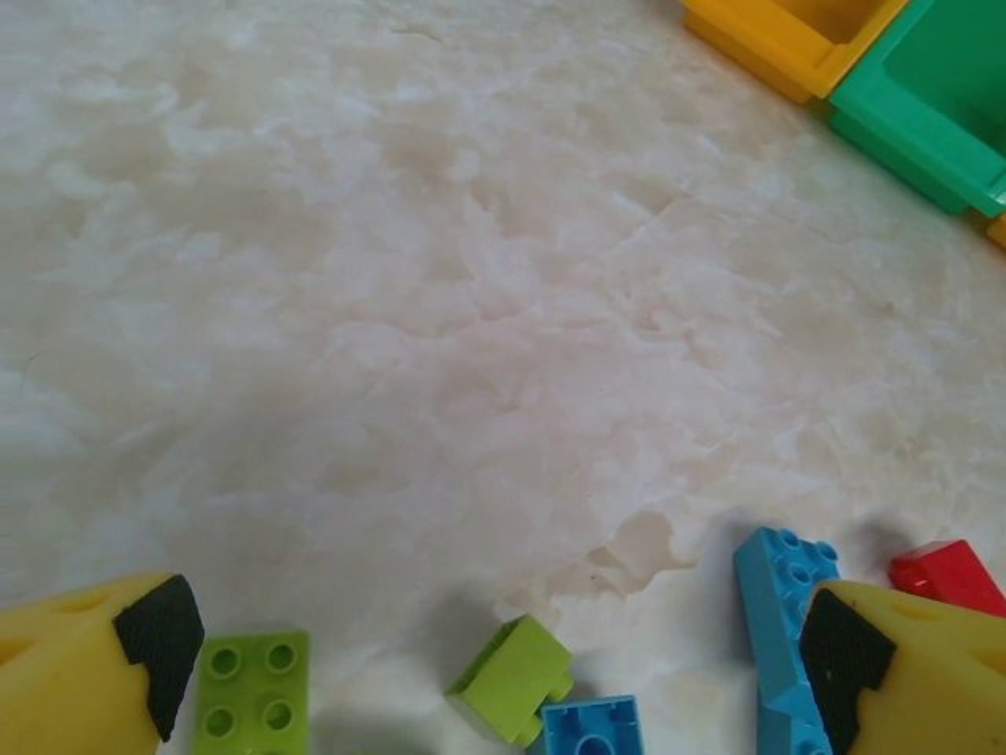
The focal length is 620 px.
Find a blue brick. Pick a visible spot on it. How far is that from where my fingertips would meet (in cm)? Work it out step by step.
Where the fingertips would meet: at (497, 608), depth ≈ 9.4 cm
Blue brick: at (594, 727), depth ≈ 19.3 cm
Forward = object depth − fingertip depth = 19.3 − 9.4 = 9.9 cm
Right of the fingertips ≈ 3.1 cm
Down from the fingertips ≈ 7.4 cm
Distance = √(forward² + right² + down²) = √(9.9² + 3.1² + 7.4²) = 12.7 cm
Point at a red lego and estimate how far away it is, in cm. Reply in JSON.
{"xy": [945, 573], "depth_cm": 23.7}
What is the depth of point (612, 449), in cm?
26.0
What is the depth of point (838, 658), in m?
0.086
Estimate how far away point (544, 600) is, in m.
0.225
